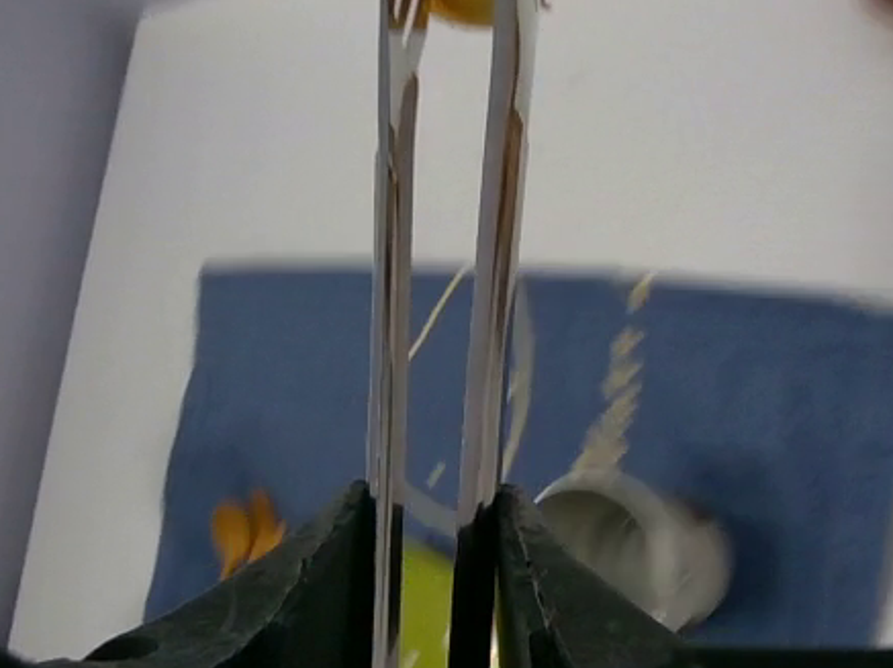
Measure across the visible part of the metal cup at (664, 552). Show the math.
Actual size ≈ 9.3 cm
Edges: (564, 478), (723, 597)
Size in the image = √((723 - 564)² + (597 - 478)²) = 199 px
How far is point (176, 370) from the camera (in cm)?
69.8
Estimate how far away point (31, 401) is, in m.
0.86
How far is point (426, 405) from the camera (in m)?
0.51
